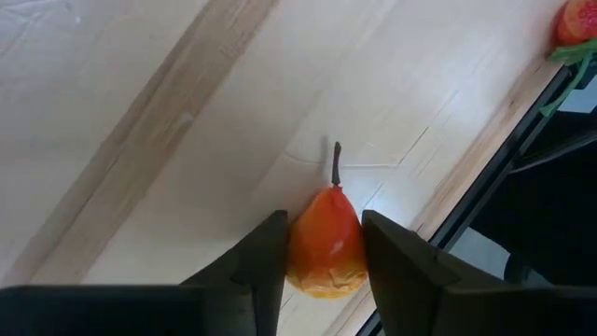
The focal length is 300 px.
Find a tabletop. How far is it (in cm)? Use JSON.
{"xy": [187, 140], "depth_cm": 7.8}
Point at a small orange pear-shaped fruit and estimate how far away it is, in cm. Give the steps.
Position in the image: (325, 245)
Opposite edges: (295, 220), (358, 220)
Size in the image = 358 - 295 = 63 px
Actual size ≈ 2.0 cm
Depth = focal length × actual size / size in the image = 300 × 2.0 / 63 = 9.5 cm
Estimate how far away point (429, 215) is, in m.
0.13
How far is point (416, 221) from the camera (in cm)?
12.7
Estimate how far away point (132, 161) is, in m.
0.07
